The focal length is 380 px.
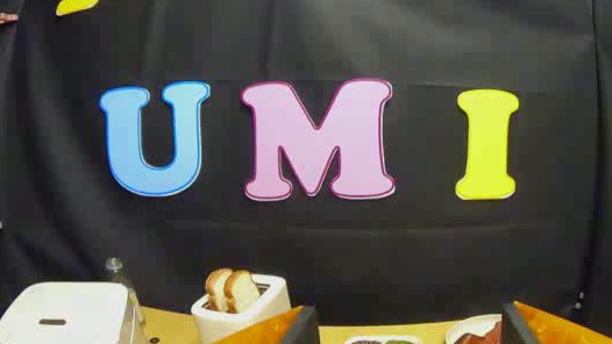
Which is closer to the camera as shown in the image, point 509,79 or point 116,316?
point 116,316

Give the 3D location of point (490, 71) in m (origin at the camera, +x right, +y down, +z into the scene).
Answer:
(0.484, -0.307, 0.878)

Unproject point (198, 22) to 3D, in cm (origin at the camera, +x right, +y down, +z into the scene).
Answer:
(-30.5, -42.3, 88.3)

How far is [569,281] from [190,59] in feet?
4.239

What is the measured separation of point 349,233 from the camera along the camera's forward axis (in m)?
0.901

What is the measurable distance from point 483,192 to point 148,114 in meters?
0.894

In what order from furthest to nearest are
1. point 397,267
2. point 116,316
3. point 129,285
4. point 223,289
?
point 397,267
point 129,285
point 223,289
point 116,316

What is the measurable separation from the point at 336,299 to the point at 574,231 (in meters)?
0.716

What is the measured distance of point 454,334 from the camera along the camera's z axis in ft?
2.156

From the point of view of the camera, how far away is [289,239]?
3.002 feet

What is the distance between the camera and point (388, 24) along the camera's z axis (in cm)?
89.1

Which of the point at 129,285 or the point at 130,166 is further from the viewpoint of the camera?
the point at 130,166

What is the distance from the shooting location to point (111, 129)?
2.985ft

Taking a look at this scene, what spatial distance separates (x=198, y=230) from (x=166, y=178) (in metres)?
0.166

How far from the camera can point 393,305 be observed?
0.897m

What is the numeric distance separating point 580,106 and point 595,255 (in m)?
0.525

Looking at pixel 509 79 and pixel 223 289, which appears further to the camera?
pixel 509 79

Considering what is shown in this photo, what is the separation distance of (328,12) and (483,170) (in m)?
0.617

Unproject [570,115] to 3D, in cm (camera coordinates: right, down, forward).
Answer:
(75.1, -17.9, 86.7)

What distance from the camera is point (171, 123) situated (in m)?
0.904

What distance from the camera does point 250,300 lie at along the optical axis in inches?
26.30

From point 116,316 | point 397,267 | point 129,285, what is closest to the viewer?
point 116,316

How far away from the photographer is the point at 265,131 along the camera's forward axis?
90.0 centimetres
